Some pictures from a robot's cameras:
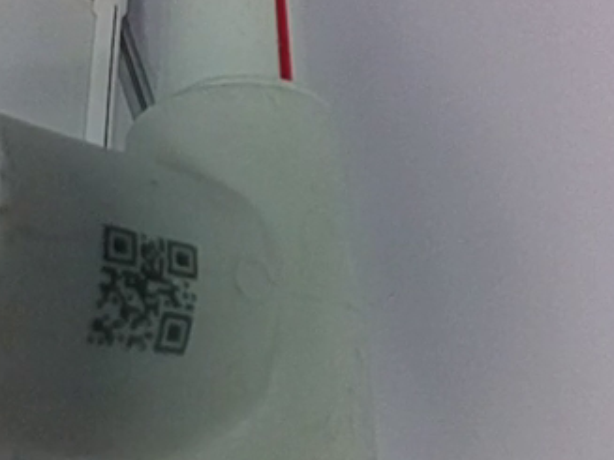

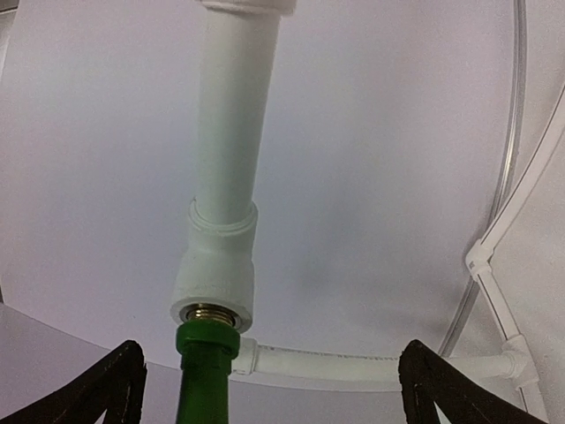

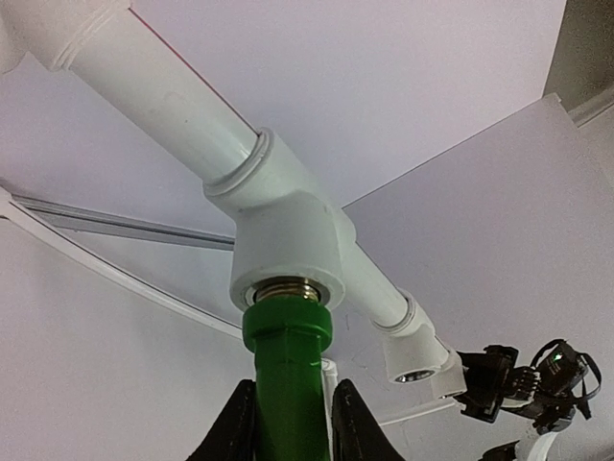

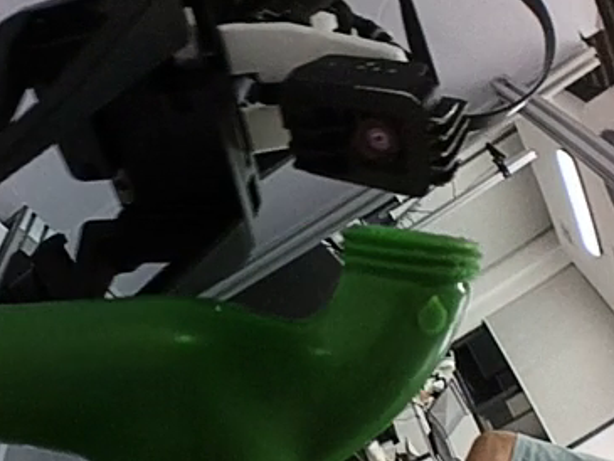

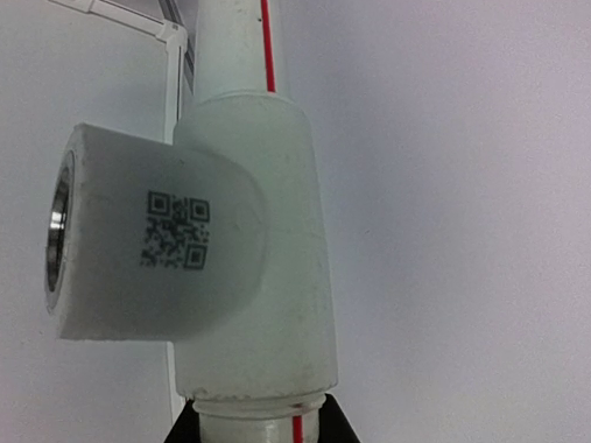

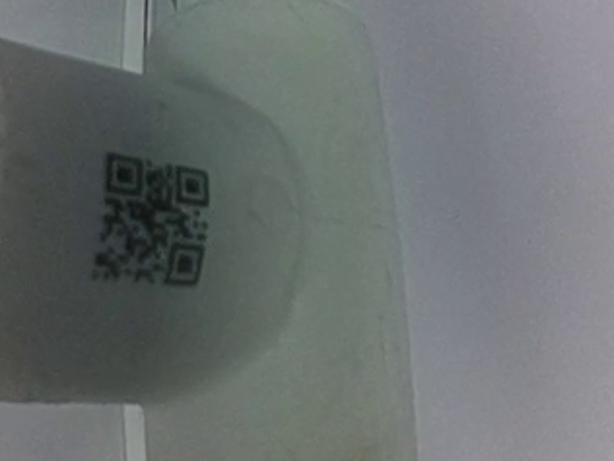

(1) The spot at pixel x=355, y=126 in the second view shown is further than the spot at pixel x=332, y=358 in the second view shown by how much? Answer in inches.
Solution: 6.4 inches
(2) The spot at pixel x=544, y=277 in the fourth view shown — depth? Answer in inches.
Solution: 197.5 inches
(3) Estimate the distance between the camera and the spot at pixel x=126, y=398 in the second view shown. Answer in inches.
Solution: 3.1 inches
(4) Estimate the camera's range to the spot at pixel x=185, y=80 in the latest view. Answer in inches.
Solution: 3.2 inches
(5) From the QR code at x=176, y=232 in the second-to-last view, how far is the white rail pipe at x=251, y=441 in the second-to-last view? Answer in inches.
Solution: 1.7 inches
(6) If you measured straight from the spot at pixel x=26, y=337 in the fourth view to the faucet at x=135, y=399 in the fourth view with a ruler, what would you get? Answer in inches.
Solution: 0.7 inches
